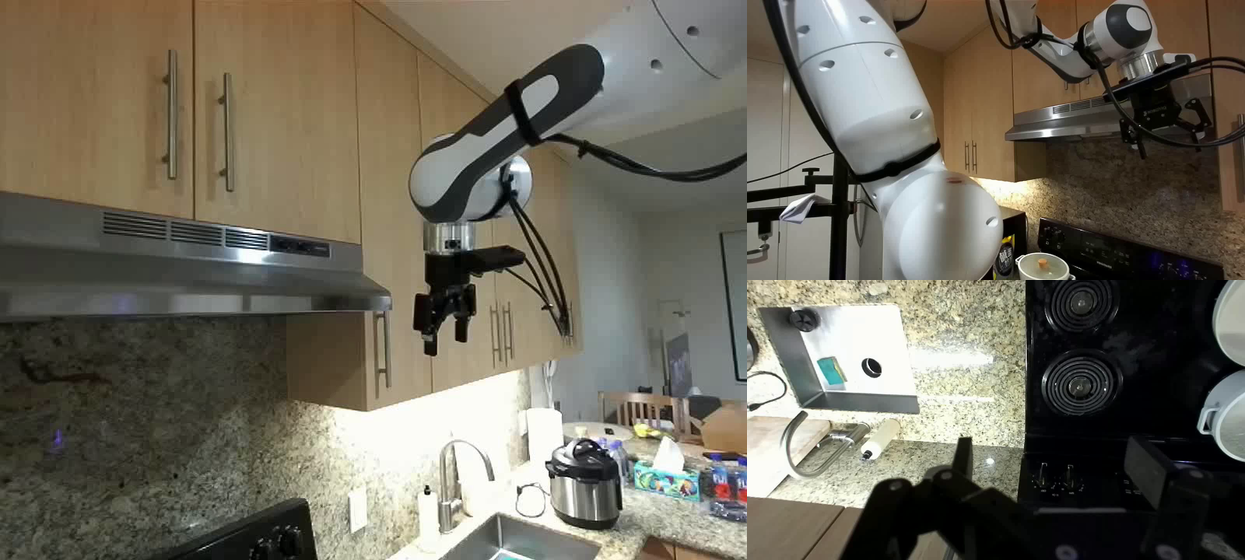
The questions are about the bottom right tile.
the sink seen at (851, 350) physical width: 43.7 centimetres
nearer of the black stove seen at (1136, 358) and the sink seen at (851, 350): the black stove
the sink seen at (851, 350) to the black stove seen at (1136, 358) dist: 88.0 centimetres
